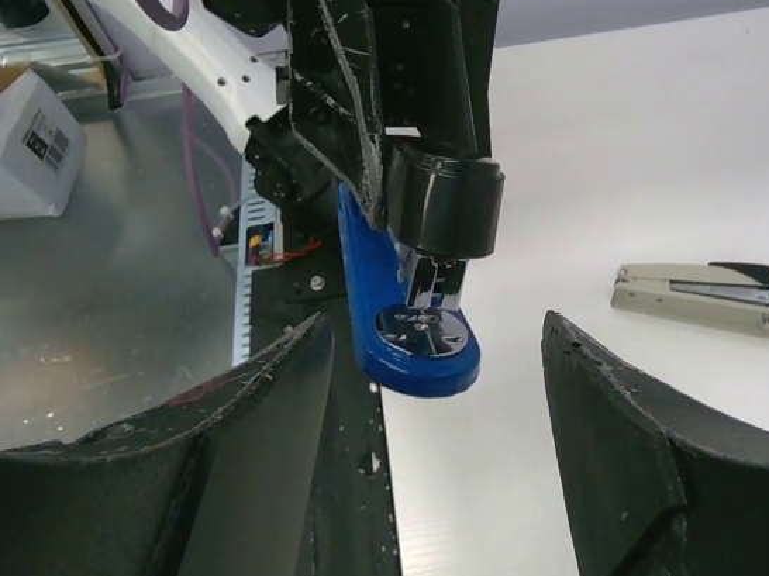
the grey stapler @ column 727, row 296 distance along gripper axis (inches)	8.0
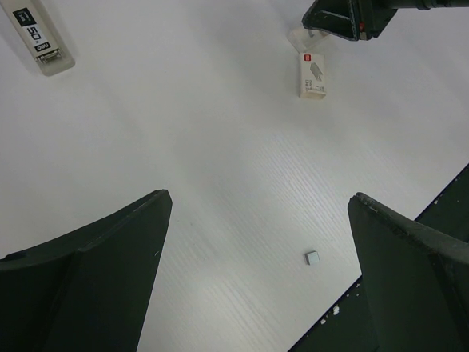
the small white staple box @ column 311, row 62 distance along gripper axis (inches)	9.8
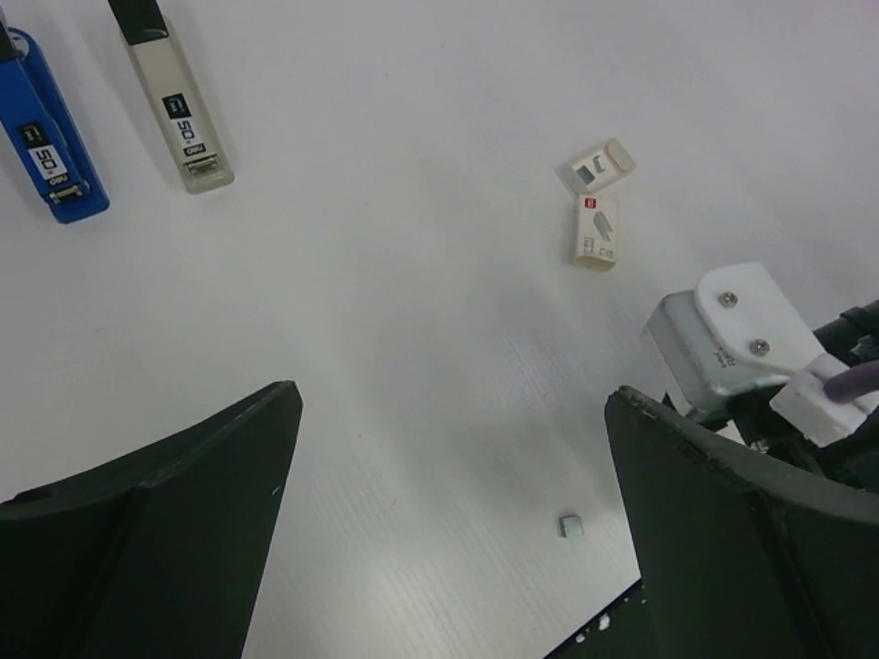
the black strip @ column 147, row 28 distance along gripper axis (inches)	10.8
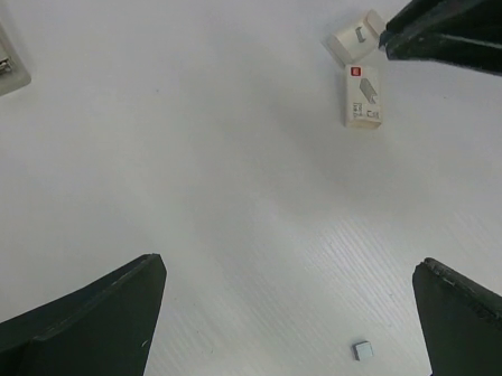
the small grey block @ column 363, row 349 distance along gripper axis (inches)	2.2
